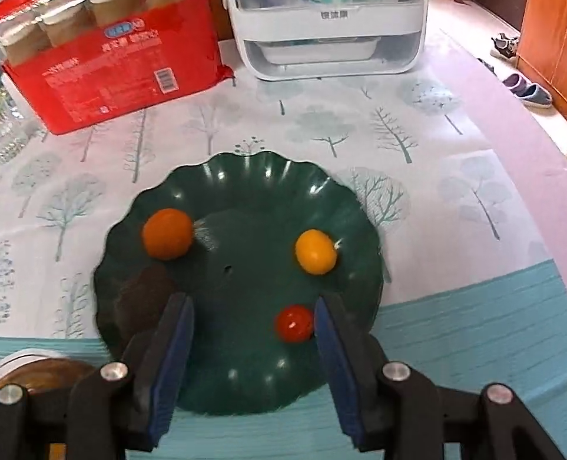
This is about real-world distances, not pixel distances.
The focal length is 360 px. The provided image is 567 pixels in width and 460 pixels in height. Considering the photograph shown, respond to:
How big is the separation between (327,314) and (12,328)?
34.8 centimetres

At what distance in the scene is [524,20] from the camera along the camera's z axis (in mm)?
1464

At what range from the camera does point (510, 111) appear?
395mm

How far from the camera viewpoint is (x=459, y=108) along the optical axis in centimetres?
40.2

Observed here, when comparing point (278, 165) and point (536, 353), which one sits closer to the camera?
point (536, 353)

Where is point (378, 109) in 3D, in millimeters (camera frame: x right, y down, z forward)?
(118, -145, 411)

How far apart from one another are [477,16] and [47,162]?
293.8cm

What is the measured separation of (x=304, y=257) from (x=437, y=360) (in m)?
0.134

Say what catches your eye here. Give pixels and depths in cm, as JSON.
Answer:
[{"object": "dark green scalloped plate", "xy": [252, 181], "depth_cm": 34.2}, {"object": "dark brown round fruit", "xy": [141, 299], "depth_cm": 23.5}, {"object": "orange", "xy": [165, 233], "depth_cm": 28.9}, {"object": "little red tomato", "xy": [294, 323], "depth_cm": 24.9}, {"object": "small yellow-orange fruit", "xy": [315, 250], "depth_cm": 27.5}]

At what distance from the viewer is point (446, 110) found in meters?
0.401

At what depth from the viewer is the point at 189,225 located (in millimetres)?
299

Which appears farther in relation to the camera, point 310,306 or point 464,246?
point 464,246

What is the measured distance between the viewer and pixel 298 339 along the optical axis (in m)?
0.248

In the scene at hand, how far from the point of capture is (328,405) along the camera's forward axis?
23.7 cm

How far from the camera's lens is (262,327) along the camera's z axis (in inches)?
10.61

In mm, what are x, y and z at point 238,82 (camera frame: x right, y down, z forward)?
(-62, -209, 475)

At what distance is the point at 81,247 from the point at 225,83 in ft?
0.981

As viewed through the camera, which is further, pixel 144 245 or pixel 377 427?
pixel 144 245
